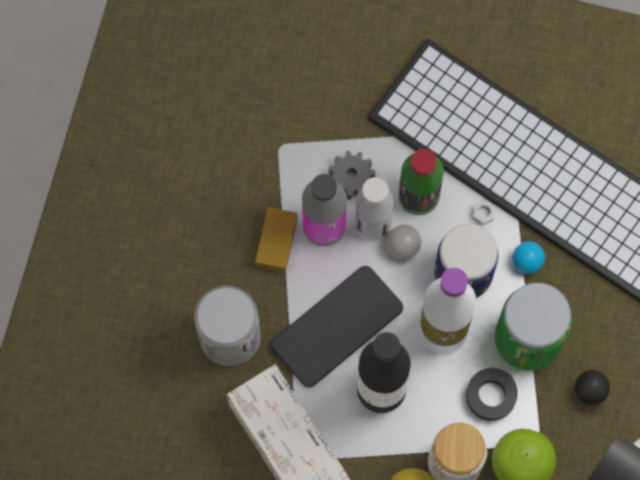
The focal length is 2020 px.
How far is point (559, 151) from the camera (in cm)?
250.8
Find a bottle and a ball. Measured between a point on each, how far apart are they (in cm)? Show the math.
Bottle: pixel (324, 211), depth ≈ 236.9 cm
Ball: pixel (404, 241), depth ≈ 244.7 cm
Difference in the image plane ≈ 10.3 cm
Depth difference = 244.7 - 236.9 = 7.8 cm
Straight-line distance = √(difference in the image plane² + depth difference²) = √(10.3² + 7.8²) = 12.9 cm
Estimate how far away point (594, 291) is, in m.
2.474
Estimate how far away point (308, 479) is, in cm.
234.5
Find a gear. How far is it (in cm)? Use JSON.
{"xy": [352, 167], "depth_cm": 249.8}
